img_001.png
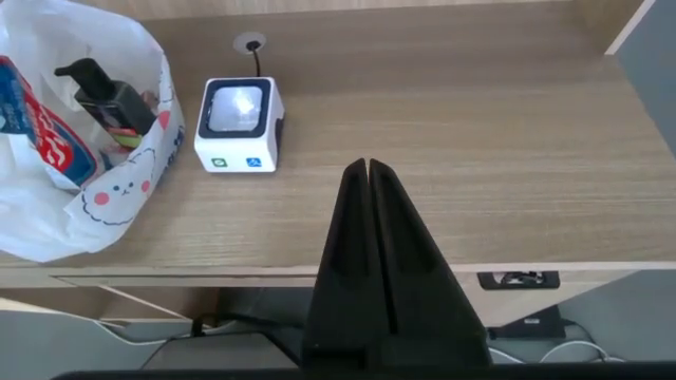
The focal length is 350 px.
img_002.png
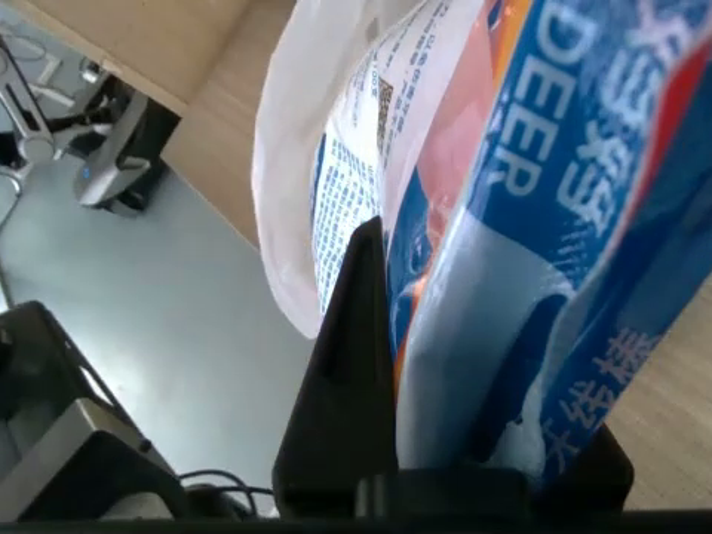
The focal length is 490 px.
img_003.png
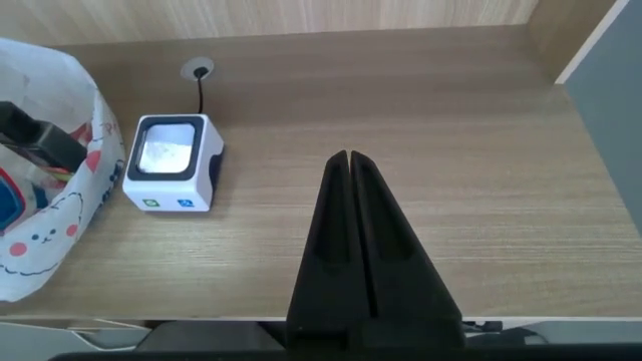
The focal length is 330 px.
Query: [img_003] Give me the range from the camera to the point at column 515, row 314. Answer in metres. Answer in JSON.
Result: {"result_m": 0.346}
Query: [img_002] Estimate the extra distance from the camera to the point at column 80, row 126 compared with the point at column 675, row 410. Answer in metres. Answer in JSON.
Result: {"result_m": 1.641}
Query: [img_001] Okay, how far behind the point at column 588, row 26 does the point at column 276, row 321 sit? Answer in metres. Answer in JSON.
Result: {"result_m": 0.425}
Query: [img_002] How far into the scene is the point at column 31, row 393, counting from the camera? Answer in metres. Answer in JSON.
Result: {"result_m": 0.508}
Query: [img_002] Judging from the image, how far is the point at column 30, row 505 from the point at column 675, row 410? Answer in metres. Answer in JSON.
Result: {"result_m": 0.520}
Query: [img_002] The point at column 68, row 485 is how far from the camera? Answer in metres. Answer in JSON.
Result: {"result_m": 0.442}
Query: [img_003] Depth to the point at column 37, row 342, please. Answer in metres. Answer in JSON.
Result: {"result_m": 0.952}
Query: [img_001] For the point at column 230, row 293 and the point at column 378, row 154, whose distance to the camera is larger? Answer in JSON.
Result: {"result": "point at column 230, row 293"}
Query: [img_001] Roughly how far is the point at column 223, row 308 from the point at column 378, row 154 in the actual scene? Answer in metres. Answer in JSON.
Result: {"result_m": 0.777}
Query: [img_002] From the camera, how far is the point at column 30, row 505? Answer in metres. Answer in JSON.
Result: {"result_m": 0.433}
